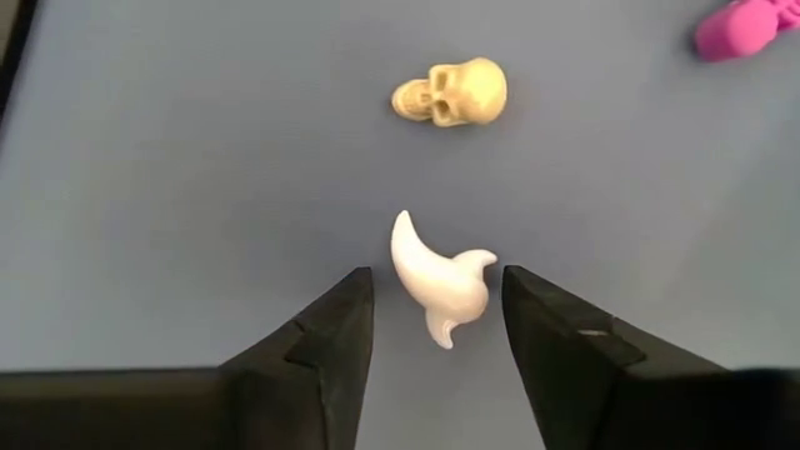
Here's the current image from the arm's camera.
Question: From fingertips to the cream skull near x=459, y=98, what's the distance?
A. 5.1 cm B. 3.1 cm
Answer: A

